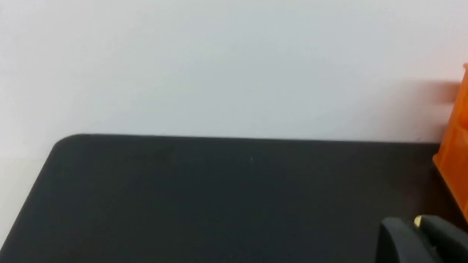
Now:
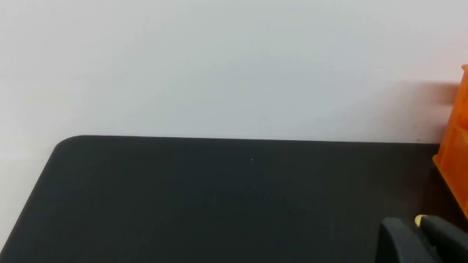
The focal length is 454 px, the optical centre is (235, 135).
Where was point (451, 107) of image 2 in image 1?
[451, 106]
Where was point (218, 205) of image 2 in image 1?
[216, 205]
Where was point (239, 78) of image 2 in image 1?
[238, 77]
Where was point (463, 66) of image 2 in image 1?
[464, 65]
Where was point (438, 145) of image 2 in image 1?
[438, 145]
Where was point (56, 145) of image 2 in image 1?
[55, 143]
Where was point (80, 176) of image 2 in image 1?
[77, 176]
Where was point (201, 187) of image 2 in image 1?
[199, 186]
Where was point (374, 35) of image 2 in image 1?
[374, 33]
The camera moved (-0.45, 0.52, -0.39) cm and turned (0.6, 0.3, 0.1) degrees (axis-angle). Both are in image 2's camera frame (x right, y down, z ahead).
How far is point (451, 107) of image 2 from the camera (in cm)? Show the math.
Same point in image 1: (451, 106)
Lens distortion: small
Corrected for the turn = (451, 106) rotated by (-0.6, -0.3, -0.1) degrees = (448, 110)
Disparity in x = 448 − 451 = -3 px, too small to triangulate
Depth by eye ≈ 60.5 cm
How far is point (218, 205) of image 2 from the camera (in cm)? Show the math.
Same point in image 1: (216, 205)
Lens distortion: small
Corrected for the turn = (216, 205) rotated by (-0.6, -0.3, -0.1) degrees = (214, 210)
Disparity in y = 210 − 205 = 5 px, too small to triangulate
Depth by eye ≈ 50.8 cm
